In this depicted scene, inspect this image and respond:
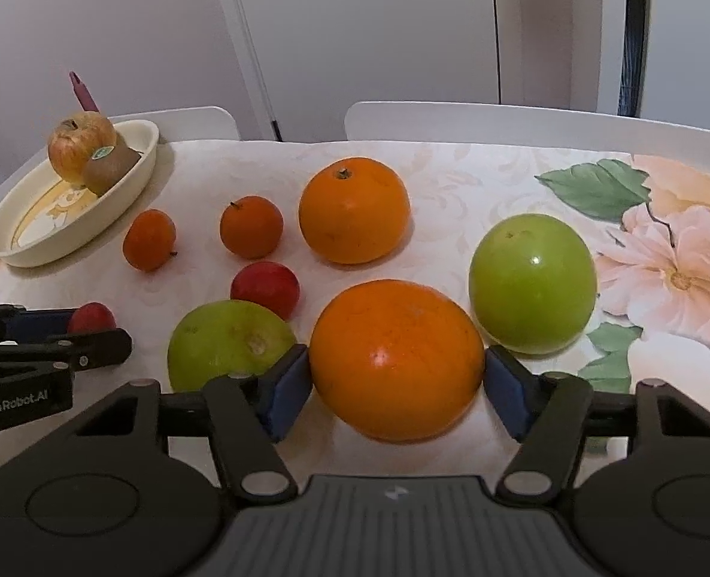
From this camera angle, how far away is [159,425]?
0.077 m

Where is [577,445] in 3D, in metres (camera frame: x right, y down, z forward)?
(0.038, 0.028, 0.067)

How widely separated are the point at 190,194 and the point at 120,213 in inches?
2.37

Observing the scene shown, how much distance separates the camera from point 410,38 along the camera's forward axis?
1.047 meters

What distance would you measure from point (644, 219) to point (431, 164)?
0.140m

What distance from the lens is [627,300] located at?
0.590ft

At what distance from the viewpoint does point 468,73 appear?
41.79 inches

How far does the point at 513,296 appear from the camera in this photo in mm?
152

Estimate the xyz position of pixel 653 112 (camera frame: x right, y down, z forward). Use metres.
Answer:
(0.227, -0.132, 0.266)

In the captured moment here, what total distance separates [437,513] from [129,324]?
0.769 ft

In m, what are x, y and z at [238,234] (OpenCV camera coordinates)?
(-0.065, -0.029, 0.240)

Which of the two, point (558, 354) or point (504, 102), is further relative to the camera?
point (504, 102)

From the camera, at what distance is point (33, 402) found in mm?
133

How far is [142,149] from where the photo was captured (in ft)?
1.241

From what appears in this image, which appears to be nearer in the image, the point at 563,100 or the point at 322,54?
the point at 563,100

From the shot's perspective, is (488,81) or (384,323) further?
(488,81)

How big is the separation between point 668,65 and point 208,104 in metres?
1.280

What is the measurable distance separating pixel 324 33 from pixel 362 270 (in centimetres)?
115.2

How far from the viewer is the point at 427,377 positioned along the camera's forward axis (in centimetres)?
11.9

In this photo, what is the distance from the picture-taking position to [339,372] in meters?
0.125

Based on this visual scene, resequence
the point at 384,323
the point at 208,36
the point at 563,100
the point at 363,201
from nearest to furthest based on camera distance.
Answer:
the point at 384,323
the point at 363,201
the point at 563,100
the point at 208,36

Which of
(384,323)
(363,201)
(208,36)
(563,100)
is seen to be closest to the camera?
(384,323)

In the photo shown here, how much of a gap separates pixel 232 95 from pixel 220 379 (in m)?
1.427
